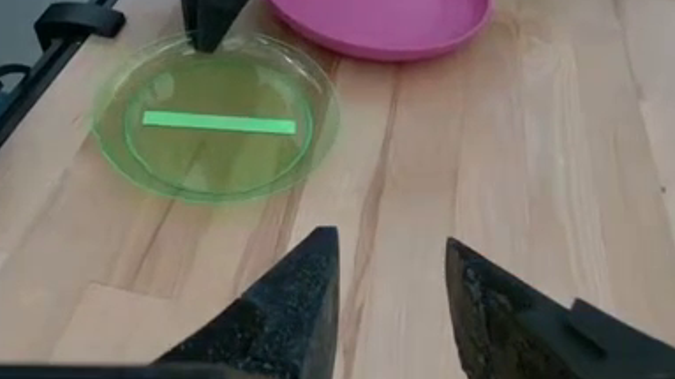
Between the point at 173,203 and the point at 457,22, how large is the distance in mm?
270

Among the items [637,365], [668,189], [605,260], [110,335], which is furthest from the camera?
[668,189]

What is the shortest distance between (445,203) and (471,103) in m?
0.097

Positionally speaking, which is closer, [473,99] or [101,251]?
[101,251]

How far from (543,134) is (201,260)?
248 millimetres

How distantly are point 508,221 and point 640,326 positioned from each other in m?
0.089

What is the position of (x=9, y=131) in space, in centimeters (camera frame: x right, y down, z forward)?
(-20.0, -3.6, 34.3)

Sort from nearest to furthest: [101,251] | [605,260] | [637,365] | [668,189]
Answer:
[637,365] < [101,251] < [605,260] < [668,189]

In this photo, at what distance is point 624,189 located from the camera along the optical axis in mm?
381

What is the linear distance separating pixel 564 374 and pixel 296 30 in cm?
39.1

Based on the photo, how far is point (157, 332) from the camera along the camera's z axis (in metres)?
0.283

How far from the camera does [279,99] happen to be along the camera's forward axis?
1.277 ft

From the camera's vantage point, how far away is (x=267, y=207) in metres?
0.335

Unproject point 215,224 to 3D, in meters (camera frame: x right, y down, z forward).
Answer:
(-0.068, 0.019, 0.323)

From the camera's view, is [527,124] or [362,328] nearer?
[362,328]

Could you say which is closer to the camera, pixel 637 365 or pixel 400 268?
pixel 637 365

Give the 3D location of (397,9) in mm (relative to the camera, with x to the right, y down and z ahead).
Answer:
(49, -148, 464)

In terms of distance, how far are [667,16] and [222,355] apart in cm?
58.4

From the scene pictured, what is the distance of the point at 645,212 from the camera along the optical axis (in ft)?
1.218

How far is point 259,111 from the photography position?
0.380m

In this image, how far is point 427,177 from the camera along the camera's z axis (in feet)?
1.196

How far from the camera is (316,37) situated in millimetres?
414

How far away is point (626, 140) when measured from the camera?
1.345 feet
